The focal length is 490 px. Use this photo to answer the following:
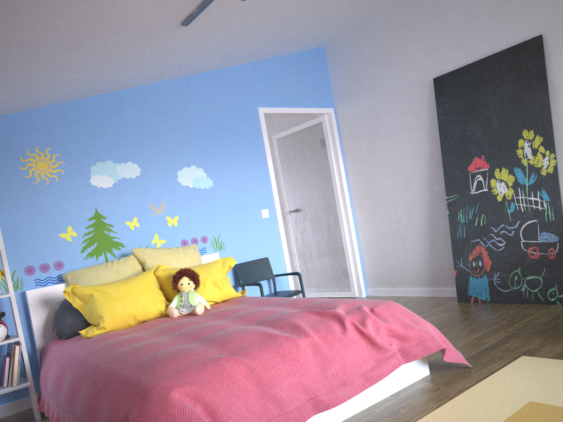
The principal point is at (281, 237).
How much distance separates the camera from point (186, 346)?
2272 millimetres

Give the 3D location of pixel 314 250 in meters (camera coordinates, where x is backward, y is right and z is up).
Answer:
(-5.86, 0.39, -0.15)

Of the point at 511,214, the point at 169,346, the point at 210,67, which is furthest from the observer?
the point at 210,67

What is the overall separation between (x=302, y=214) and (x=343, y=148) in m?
0.97

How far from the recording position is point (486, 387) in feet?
7.69

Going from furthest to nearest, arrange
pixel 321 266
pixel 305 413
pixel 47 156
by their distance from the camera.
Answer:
pixel 321 266
pixel 47 156
pixel 305 413

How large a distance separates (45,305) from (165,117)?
5.94 feet

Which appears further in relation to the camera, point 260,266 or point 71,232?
point 260,266

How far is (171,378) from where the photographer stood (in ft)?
6.27

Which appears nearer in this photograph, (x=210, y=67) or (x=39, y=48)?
(x=39, y=48)

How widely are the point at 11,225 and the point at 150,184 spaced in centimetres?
108

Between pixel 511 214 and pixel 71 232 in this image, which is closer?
pixel 71 232

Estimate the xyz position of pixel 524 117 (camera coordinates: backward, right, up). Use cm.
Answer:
(-376, 188, 93)

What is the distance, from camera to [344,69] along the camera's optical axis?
17.2 feet

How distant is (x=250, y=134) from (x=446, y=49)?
192 cm

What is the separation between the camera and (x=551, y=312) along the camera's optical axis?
11.4ft

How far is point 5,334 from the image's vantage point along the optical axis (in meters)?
3.03

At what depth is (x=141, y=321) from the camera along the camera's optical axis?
3212 mm

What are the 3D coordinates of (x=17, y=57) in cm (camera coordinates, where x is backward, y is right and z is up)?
(-251, -136, 93)

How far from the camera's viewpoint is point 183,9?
2.72 metres

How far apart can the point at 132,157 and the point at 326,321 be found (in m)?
2.37

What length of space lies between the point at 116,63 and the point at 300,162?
9.57ft

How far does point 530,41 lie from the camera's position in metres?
3.69
